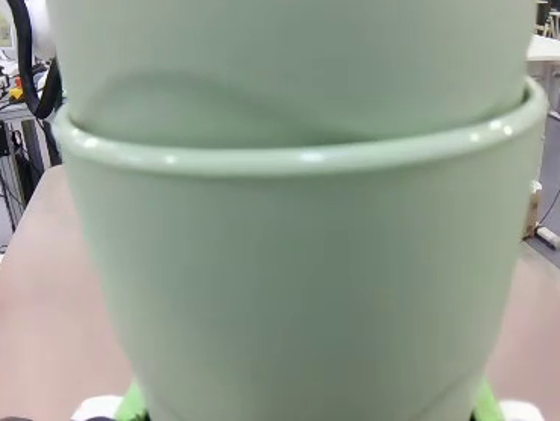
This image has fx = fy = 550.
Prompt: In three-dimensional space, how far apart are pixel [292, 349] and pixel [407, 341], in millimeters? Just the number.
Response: 15

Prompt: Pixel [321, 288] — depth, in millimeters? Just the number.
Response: 63

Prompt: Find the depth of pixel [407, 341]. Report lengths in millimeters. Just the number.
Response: 69

